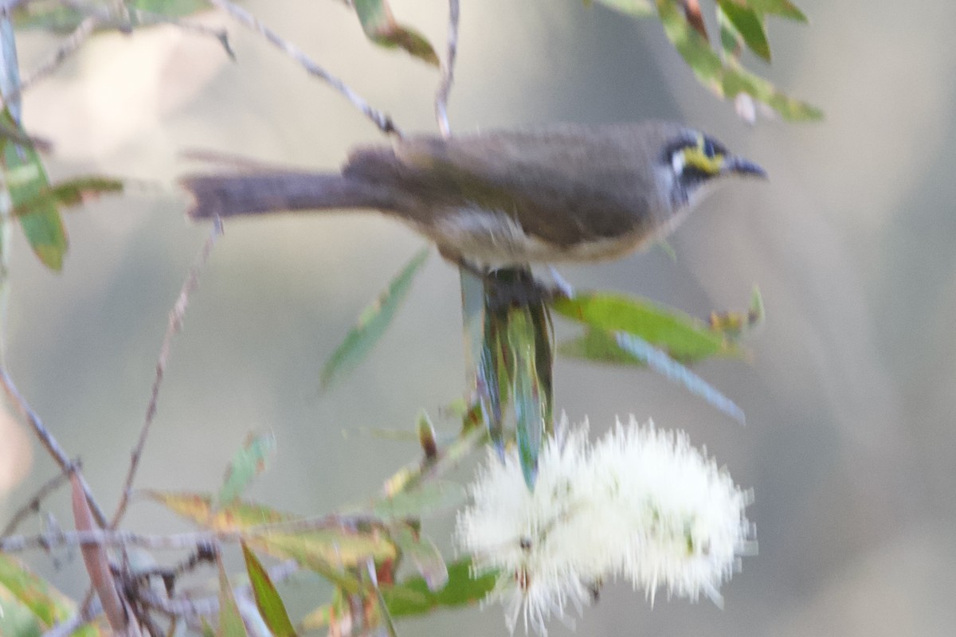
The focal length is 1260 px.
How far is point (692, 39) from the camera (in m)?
0.36
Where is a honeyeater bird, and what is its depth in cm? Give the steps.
Position in the image: (507, 188)
Endpoints: (196, 197), (765, 173)
Apparent size = √((765 - 196)² + (197 - 173)²) = 570 px
Physical size ≈ 16.0 cm
Depth = focal length · physical size / apparent size = 1260 · 16.0 / 570 = 35.4 cm
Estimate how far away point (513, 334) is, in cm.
33.6
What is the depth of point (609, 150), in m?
0.37
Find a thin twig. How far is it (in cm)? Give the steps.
Position in the image: (162, 365)
Endpoints: (113, 526), (216, 220)
Apparent size = √((216 - 113)² + (526 - 220)²) = 323 px
Physical size ≈ 8.1 cm
Depth = focal length · physical size / apparent size = 1260 · 8.1 / 323 = 31.6 cm
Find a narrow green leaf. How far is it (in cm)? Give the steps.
Position in the image: (291, 541)
Endpoints: (145, 493), (393, 558)
Apparent size = √((393 - 145)² + (558 - 493)²) = 256 px
Physical size ≈ 6.2 cm
Depth = focal length · physical size / apparent size = 1260 · 6.2 / 256 = 30.5 cm
